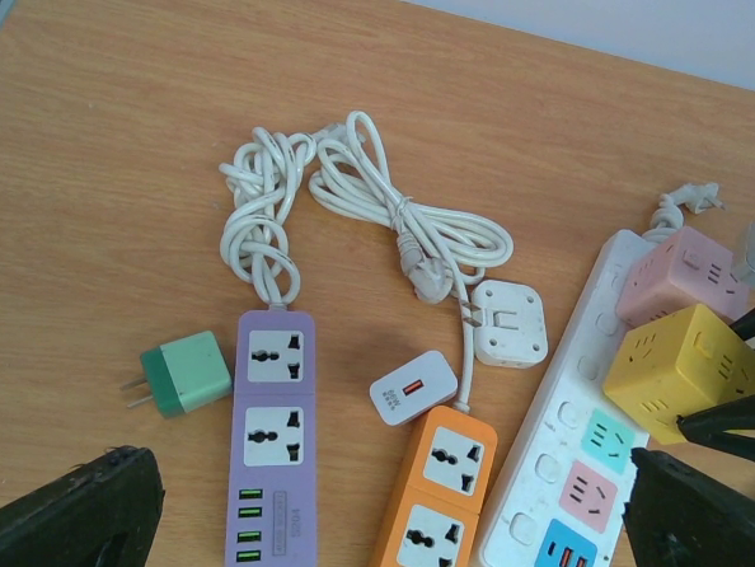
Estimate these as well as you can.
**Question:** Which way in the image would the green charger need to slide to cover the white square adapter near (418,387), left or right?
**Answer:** Right

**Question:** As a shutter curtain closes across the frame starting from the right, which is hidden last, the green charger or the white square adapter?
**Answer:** The green charger

